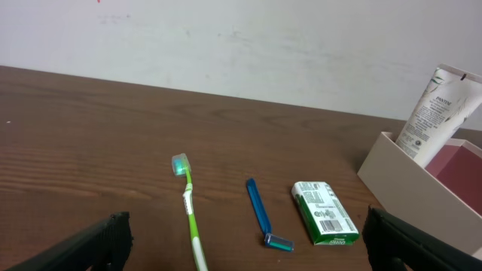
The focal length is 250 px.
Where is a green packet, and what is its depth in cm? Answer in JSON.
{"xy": [328, 223], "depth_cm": 29.2}
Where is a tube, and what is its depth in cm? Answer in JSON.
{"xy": [450, 98], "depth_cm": 30.4}
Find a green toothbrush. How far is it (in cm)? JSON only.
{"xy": [181, 168], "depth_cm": 34.5}
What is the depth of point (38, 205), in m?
0.264
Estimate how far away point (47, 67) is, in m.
0.528
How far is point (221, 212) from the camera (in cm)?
30.6
